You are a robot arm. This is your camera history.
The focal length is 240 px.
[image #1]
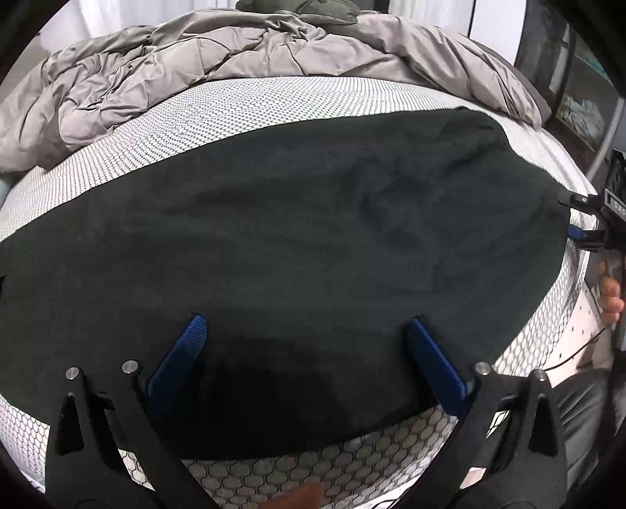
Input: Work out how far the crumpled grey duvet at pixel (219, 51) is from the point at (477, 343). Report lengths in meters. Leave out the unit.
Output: 0.815
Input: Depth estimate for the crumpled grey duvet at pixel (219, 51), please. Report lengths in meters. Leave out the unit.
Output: 0.488
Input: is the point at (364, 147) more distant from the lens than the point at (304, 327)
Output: Yep
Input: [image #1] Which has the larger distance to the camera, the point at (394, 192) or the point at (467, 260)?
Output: point at (394, 192)
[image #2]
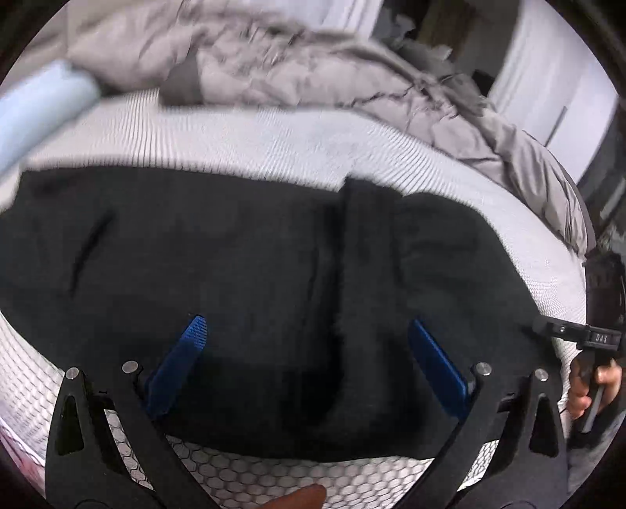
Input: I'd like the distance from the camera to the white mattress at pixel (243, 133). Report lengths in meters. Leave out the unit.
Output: 0.441
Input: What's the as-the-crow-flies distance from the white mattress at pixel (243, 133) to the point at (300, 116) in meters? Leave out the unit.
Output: 0.198
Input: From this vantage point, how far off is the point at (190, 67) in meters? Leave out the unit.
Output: 0.444
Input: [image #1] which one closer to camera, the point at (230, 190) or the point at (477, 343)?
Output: point at (477, 343)
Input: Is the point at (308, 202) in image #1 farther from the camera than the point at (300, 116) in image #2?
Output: Nope
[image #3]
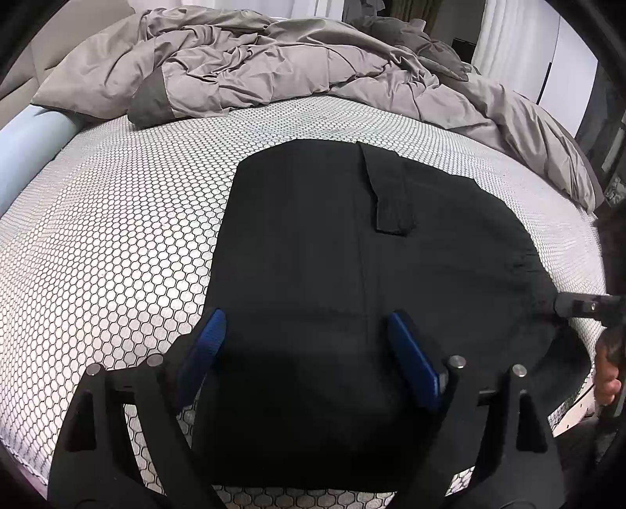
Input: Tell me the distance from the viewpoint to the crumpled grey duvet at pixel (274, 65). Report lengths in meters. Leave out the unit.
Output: 0.498
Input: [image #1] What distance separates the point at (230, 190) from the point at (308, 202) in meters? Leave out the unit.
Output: 0.061
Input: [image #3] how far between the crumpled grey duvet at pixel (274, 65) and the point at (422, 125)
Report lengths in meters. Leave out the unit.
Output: 0.444
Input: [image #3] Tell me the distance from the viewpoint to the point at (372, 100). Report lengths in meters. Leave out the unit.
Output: 0.594
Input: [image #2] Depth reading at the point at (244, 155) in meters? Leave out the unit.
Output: 0.387
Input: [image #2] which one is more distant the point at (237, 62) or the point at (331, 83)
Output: point at (331, 83)
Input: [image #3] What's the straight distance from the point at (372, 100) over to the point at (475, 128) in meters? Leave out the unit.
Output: 0.359
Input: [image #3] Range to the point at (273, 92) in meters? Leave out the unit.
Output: 0.508
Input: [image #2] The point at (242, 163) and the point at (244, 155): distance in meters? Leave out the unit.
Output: 0.029
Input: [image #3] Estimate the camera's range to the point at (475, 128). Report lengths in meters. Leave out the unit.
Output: 0.570
